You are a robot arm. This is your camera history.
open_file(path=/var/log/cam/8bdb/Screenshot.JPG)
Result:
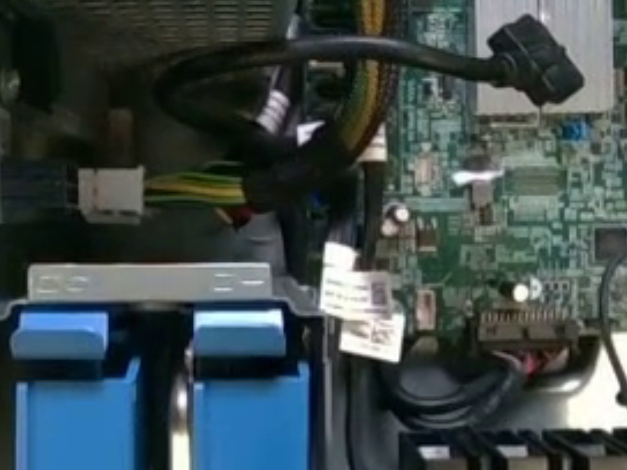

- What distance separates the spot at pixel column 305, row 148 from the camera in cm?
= 23.7
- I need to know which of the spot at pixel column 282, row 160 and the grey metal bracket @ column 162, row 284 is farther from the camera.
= spot at pixel column 282, row 160
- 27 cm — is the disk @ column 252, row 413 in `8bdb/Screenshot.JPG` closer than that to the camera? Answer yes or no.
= yes
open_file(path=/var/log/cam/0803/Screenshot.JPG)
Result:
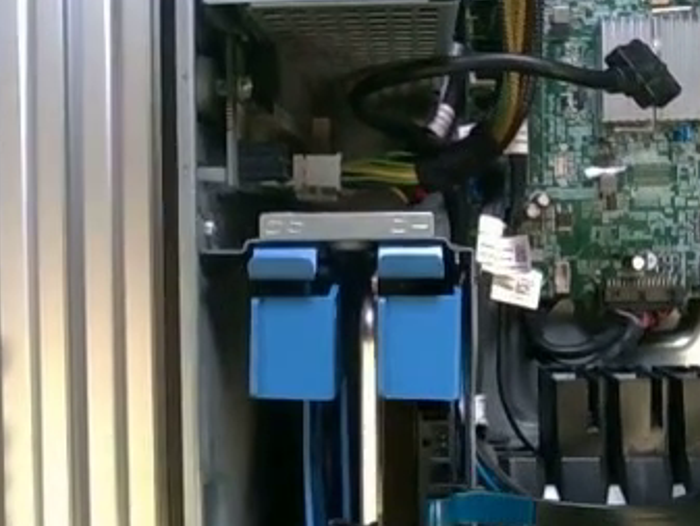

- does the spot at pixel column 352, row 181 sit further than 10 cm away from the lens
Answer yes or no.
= yes
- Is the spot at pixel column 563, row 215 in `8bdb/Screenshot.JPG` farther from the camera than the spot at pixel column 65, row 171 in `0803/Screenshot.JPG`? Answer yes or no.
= no
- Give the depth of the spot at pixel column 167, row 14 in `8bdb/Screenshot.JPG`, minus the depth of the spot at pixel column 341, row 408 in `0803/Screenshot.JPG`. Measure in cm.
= -3.8
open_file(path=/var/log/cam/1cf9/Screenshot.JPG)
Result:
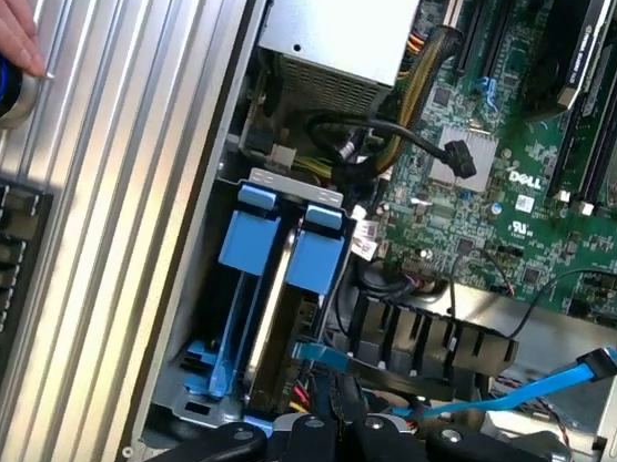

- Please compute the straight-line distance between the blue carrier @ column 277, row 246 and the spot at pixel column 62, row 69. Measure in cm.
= 27.3
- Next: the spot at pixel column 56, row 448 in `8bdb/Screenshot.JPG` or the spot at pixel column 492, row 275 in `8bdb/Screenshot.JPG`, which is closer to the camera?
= spot at pixel column 56, row 448 in `8bdb/Screenshot.JPG`
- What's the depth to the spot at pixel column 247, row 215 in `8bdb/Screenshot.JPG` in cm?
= 25.1
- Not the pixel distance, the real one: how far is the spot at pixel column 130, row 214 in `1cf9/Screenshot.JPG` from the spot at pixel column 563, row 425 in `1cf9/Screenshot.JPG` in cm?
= 33.9
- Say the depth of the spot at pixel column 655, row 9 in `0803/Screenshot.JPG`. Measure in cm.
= 33.3
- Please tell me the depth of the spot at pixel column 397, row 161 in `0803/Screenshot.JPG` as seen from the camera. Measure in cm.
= 27.6
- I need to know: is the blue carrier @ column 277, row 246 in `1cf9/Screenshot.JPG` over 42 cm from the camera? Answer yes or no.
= no
